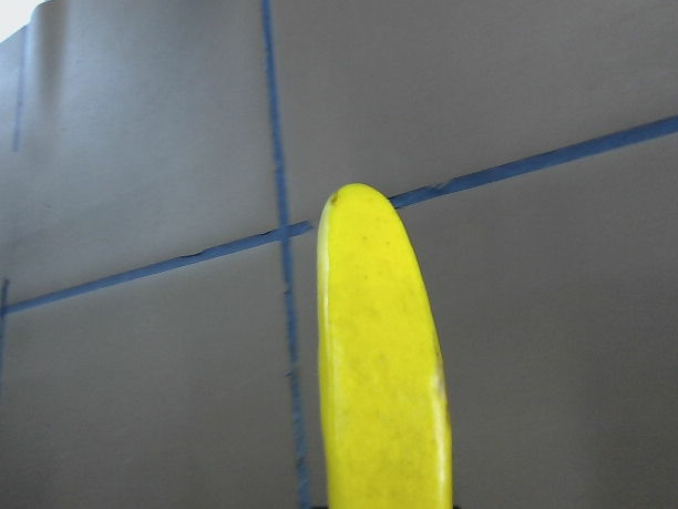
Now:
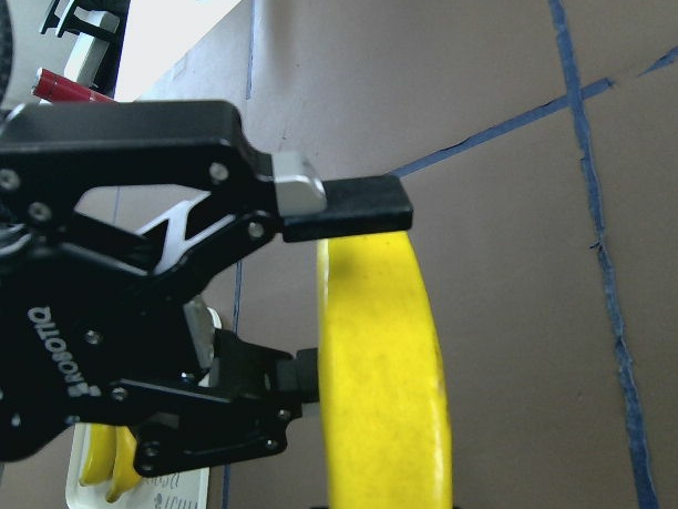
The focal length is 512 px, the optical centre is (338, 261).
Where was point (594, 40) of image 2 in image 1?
[301, 183]
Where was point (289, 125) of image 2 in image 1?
[53, 193]
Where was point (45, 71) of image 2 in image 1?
out of view
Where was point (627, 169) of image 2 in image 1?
[314, 309]
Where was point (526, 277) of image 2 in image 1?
[239, 395]
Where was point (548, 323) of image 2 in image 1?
[252, 439]
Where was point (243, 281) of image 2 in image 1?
[4, 356]
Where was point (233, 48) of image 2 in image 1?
[1, 87]
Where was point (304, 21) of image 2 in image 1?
[71, 80]
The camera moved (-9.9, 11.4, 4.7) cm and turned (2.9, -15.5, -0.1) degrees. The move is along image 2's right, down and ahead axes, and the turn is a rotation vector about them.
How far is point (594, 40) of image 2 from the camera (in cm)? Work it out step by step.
Match in image 1: (301, 183)
Lens distortion: small
With the camera's turn undone = (301, 183) rotated by (-2.9, 15.5, 0.1) degrees = (441, 208)
Shift in y = 208 − 40 = 168 px
Pixels from centre = 208 − 261 = -53 px
Depth = (focal length × move down − pixels from centre × move ahead) / shift = (512 × 11.4 − (-53) × 4.7) / 168 = (5836.8 − (-249.1)) / 168 = 6085.9 / 168 = 36.2 cm
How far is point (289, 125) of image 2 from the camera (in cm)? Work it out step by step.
Match in image 1: (53, 193)
Lens distortion: small
With the camera's turn undone = (53, 193) rotated by (-2.9, 15.5, 0.1) degrees = (215, 225)
Shift in y = 225 − 125 = 100 px
Pixels from centre = 225 − 261 = -36 px
Depth = (focal length × move down − pixels from centre × move ahead) / shift = (512 × 11.4 − (-36) × 4.7) / 100 = (5836.8 − (-169.2)) / 100 = 6006 / 100 = 60.1 cm
